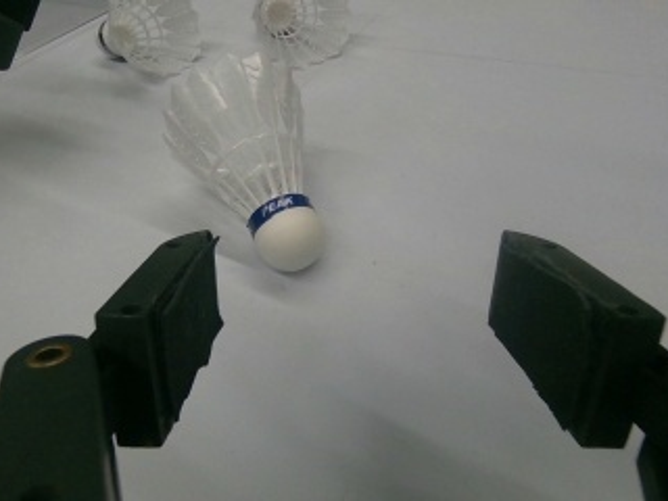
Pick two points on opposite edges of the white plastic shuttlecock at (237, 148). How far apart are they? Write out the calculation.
Physical span ≈ 7.1 cm
Endpoints: (222, 59), (254, 242)
Span in the image = √((254 - 222)² + (242 - 59)²) = 186 px
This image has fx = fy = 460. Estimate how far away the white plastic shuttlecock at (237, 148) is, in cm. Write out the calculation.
Depth = focal length · physical span / span in the image = 460 · 7.1 / 186 = 17.6 cm
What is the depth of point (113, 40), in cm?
30.3
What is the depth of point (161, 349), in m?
0.069
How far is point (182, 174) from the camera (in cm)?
22.6
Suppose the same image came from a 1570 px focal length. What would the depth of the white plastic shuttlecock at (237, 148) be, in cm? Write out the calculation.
Depth = focal length · physical span / span in the image = 1570 · 7.1 / 186 = 59.9 cm
